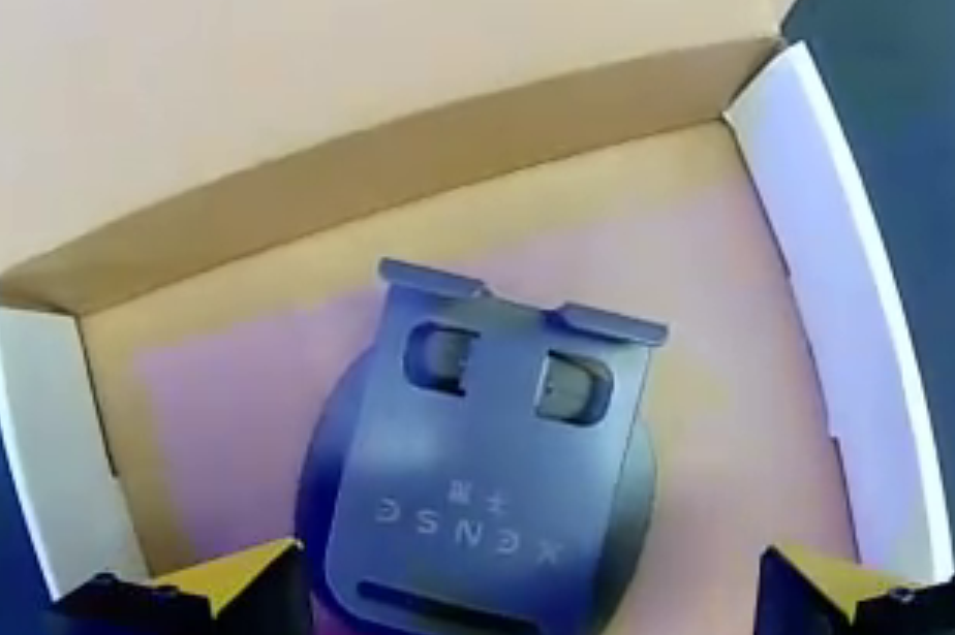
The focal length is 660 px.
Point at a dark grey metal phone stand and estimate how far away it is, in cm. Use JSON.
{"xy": [475, 503], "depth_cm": 13.0}
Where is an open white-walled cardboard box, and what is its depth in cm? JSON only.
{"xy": [857, 339], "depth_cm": 13.0}
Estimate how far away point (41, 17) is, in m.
0.088
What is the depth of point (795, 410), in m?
0.154
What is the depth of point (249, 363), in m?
0.151
